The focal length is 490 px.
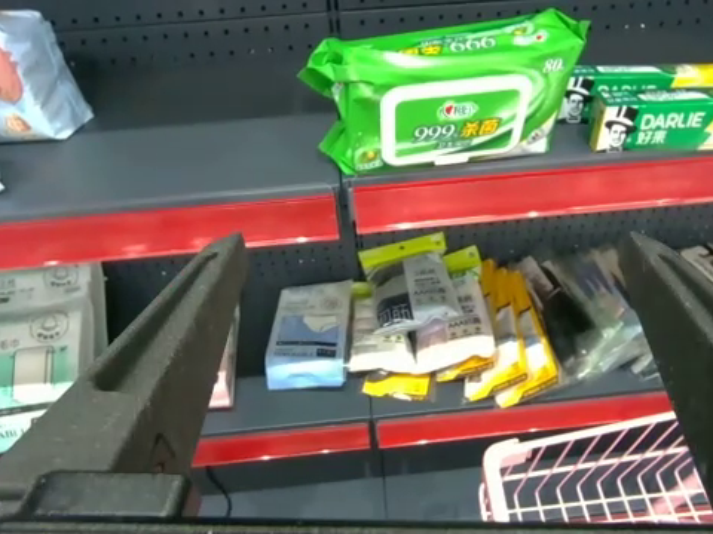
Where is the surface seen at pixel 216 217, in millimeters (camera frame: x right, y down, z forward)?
(-117, -41, 419)

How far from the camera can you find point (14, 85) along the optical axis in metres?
0.480

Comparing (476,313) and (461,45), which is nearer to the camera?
(461,45)

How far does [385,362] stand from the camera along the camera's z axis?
2.355 ft

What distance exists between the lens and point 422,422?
68.9 cm

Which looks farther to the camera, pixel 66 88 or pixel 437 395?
pixel 437 395

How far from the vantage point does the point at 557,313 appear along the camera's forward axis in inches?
28.40

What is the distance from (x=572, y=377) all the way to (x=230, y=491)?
2.428ft

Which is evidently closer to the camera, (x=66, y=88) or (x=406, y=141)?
(x=406, y=141)

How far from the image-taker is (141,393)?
82 mm

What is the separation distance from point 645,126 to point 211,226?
369 mm

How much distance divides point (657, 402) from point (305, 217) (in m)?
0.563

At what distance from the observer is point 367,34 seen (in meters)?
0.608

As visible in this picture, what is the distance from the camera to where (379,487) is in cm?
98.6

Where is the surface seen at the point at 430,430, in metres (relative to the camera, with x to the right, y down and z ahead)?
(0.106, 0.237, 0.696)

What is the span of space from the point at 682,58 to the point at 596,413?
46.3 centimetres

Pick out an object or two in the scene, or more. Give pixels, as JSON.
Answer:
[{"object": "cart", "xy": [596, 482]}]

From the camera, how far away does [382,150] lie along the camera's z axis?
383mm
